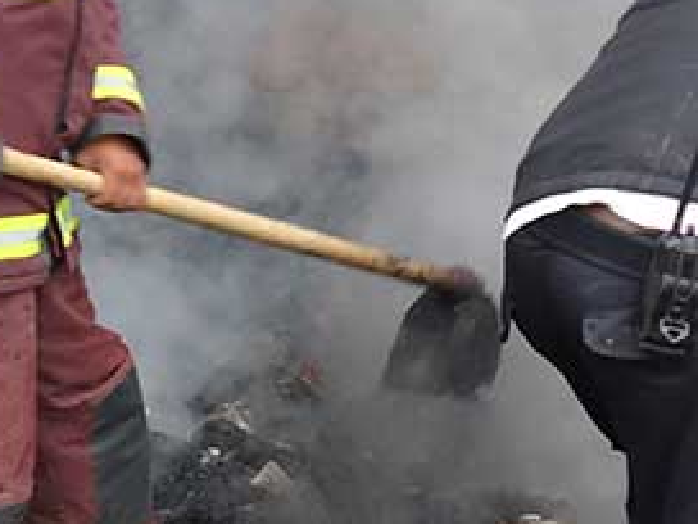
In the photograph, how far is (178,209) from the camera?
316 cm

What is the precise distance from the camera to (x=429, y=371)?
12.3 ft

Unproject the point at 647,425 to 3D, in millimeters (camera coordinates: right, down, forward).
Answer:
(580, 318, 2867)

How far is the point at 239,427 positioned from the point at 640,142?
2.13 metres

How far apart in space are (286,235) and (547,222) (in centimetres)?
64

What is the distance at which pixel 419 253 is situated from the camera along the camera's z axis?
5.33 metres

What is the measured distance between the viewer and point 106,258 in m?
5.42

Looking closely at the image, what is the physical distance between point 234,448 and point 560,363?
5.62 ft

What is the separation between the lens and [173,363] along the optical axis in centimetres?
506

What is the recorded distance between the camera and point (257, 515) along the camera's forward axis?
4205 mm

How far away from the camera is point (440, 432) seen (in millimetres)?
4646

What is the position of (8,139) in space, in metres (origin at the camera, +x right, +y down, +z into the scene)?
(-0.64, -0.23, 2.94)

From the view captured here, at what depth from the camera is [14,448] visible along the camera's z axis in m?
3.01

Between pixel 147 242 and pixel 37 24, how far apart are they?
8.80 ft

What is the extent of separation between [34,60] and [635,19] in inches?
47.2

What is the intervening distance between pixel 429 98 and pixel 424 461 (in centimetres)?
175

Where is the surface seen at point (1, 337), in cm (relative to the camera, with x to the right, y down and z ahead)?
(-65, 14, 296)

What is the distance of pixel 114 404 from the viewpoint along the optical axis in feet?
11.1
